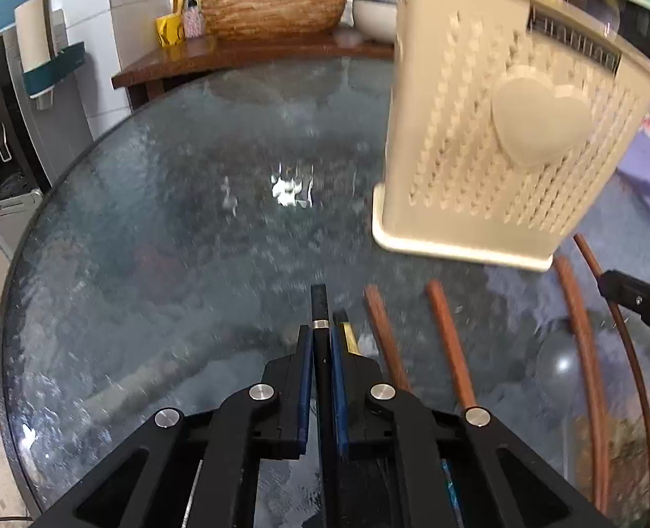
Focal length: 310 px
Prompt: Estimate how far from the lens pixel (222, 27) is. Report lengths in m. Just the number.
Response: 0.537

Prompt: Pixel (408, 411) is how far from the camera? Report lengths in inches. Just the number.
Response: 2.8

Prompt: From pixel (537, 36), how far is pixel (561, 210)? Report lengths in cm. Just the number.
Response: 10.5

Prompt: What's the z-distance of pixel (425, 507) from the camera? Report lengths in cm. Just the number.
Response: 4.2

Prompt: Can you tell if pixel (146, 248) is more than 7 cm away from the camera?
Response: Yep

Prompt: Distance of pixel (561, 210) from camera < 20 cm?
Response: Yep

